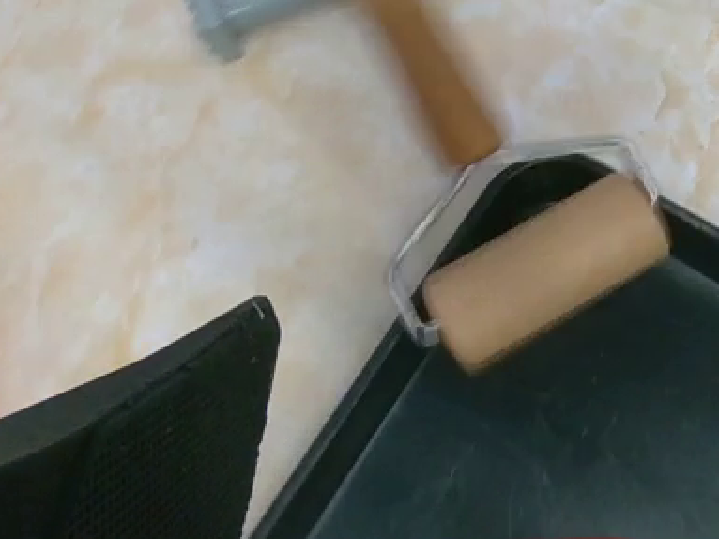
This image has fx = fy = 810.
Question: Pixel 507,117 is how far from the camera? (Unit: m)
Answer: 0.385 m

Question: How far is pixel 107,489 from where the picture was taken? (Unit: m)
Answer: 0.093 m

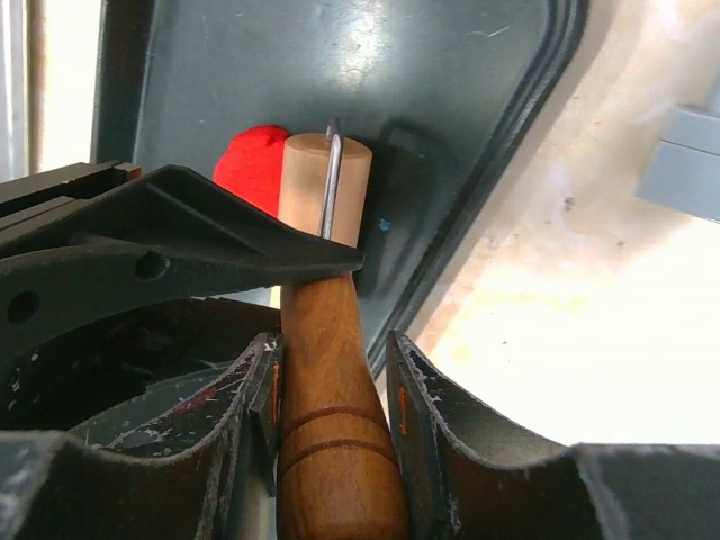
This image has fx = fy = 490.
Question: Pixel 479,320 is how far from the camera? (Unit: m)
Answer: 0.241 m

Question: How far is pixel 162,24 from where the picture was taken? (Unit: m)
Answer: 0.284 m

